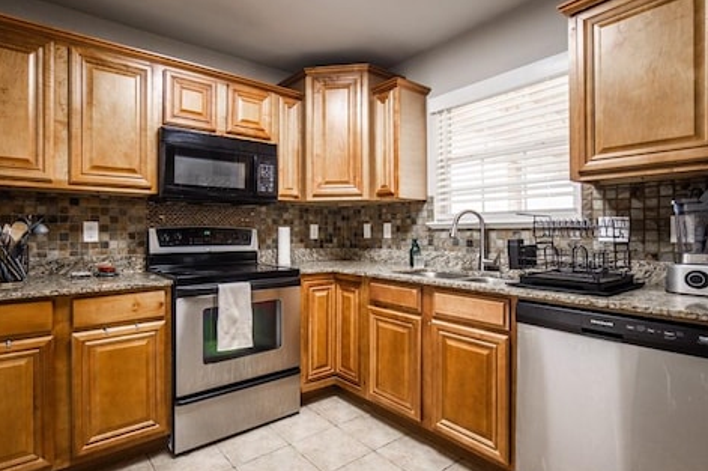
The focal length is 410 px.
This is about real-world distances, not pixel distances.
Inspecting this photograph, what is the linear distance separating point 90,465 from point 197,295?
3.05ft

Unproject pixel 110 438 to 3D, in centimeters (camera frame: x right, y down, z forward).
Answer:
(-118, 98, 190)

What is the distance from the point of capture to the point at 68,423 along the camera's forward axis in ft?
5.86

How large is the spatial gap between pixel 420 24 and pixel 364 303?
72.9 inches

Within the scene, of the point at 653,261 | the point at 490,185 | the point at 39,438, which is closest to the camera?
the point at 39,438

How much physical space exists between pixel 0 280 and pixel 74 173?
63 centimetres

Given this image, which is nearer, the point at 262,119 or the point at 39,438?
the point at 39,438

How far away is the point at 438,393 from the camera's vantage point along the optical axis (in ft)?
7.09

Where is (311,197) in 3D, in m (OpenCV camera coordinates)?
(-0.32, -0.28, 2.99)

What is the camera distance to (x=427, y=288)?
87.5 inches

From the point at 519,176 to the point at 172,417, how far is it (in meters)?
2.42

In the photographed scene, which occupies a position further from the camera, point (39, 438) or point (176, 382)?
point (176, 382)

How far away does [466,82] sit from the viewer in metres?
2.83

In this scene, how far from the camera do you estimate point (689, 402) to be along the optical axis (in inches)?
54.4

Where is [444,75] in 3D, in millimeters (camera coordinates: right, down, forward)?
(637, -1147, 2979)

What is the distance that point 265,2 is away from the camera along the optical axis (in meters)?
2.36

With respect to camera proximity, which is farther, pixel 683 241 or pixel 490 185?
pixel 490 185

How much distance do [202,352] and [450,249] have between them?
5.66ft

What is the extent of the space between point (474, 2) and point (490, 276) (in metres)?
1.62

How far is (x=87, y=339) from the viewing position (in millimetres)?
1832

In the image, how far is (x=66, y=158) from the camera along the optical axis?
2.05m

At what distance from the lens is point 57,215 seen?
2279mm

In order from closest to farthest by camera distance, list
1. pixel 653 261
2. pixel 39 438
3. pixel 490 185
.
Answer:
pixel 39 438
pixel 653 261
pixel 490 185
